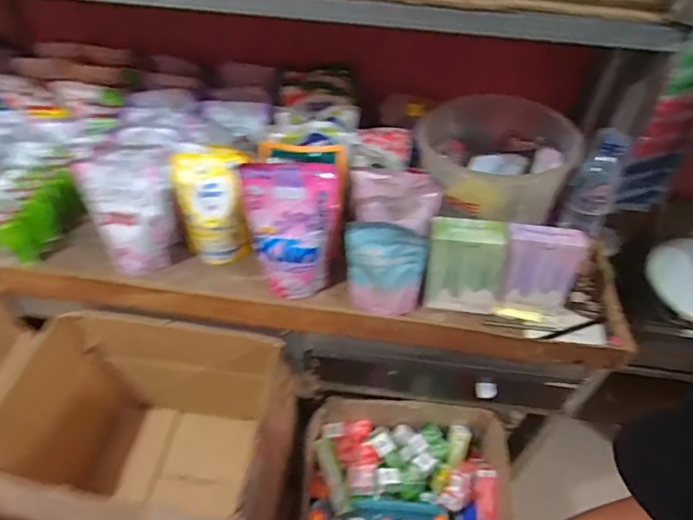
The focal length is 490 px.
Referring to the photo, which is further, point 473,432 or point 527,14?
point 473,432

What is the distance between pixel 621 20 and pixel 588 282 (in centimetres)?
43.2

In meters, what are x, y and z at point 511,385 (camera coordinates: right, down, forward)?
(0.285, 0.216, 0.843)

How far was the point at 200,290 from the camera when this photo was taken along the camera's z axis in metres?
0.785

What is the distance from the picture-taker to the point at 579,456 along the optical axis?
1484mm

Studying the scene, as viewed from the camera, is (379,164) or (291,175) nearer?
(291,175)

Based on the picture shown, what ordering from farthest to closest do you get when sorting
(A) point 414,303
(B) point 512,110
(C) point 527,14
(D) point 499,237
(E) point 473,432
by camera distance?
(E) point 473,432, (B) point 512,110, (A) point 414,303, (D) point 499,237, (C) point 527,14

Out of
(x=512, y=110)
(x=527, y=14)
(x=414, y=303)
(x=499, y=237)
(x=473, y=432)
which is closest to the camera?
(x=527, y=14)

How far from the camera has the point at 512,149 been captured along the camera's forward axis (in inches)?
37.66

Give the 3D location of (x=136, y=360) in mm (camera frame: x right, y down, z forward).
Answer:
(-379, 182, 881)

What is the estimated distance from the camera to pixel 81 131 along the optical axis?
2.951ft

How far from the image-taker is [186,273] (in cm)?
83.3

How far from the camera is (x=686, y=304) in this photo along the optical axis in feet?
3.387

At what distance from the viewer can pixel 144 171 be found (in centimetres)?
78.3

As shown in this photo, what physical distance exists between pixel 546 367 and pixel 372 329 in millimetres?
291

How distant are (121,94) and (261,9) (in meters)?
0.426

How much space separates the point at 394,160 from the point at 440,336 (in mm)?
334

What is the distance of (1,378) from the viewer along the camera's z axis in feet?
3.412

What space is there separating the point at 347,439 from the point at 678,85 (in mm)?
885

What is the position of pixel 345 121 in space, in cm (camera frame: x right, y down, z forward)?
(-0.2, -24.4, 85.8)

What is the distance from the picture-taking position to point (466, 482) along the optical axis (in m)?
0.898

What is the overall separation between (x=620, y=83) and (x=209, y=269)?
2.412 feet

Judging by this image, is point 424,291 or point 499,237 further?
point 424,291
